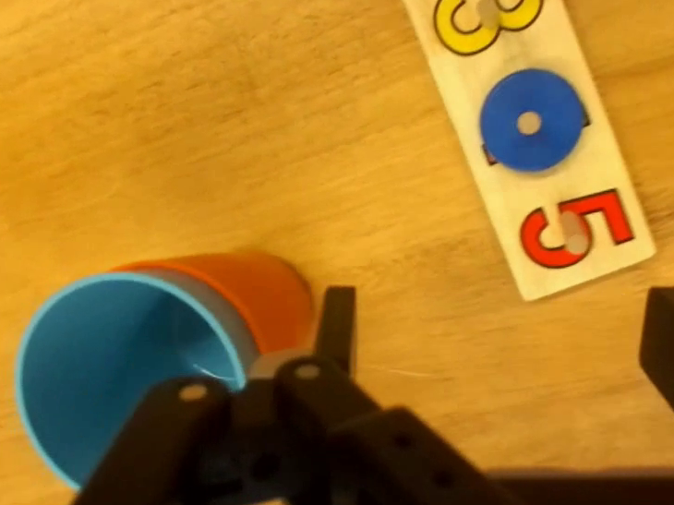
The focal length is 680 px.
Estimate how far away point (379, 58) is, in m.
0.277
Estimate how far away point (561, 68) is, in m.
0.254
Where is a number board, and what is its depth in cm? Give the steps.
Position in the image: (473, 79)
Opposite edges: (447, 109), (584, 54)
Apparent size = sqrt((584 - 447)^2 + (109 - 54)^2) = 148 px
Real size: about 5.5 cm
Depth = focal length * real size / apparent size = 680 * 5.5 / 148 = 25.3 cm
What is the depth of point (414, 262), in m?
0.290
